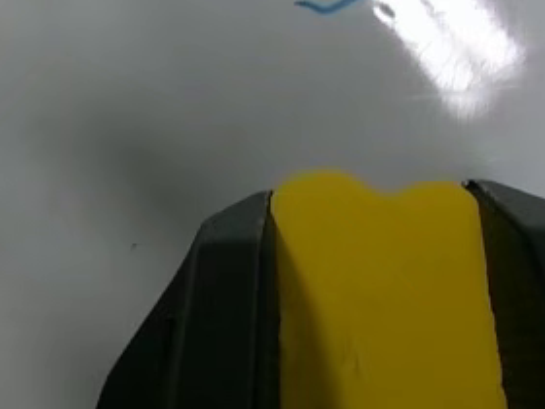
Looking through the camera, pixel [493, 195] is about 94 mm away.
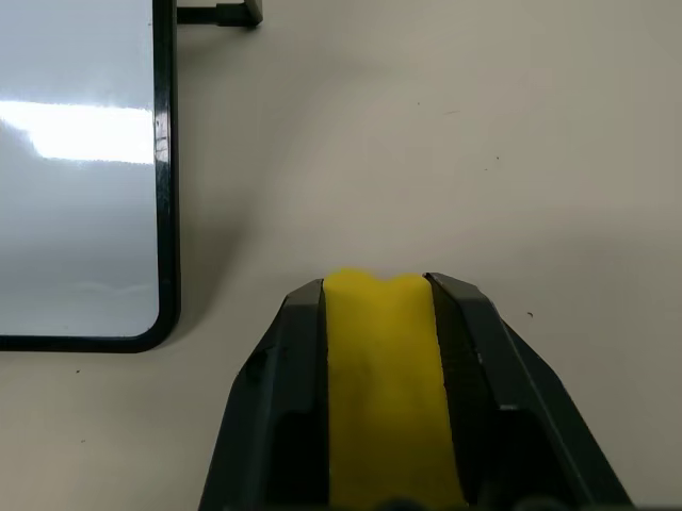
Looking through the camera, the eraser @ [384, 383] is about 86 mm away.
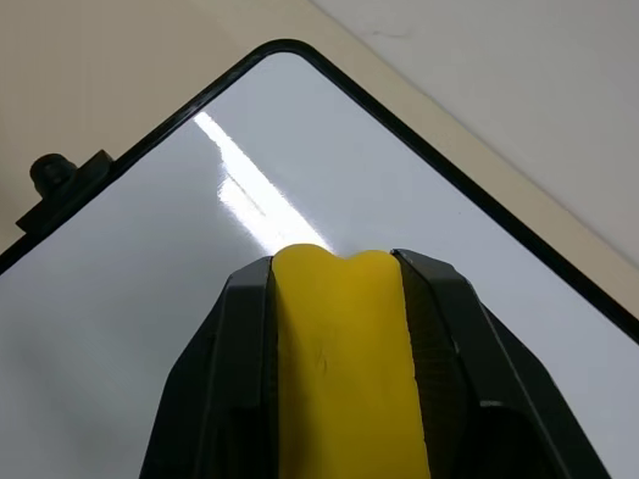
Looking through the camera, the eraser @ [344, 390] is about 86 mm away.
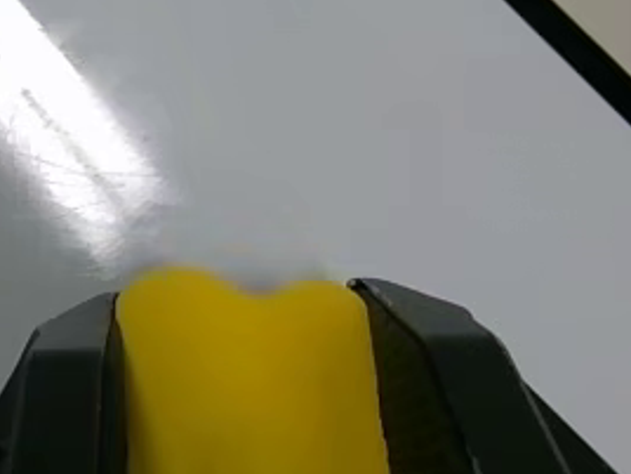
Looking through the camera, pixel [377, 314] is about 95 mm away.
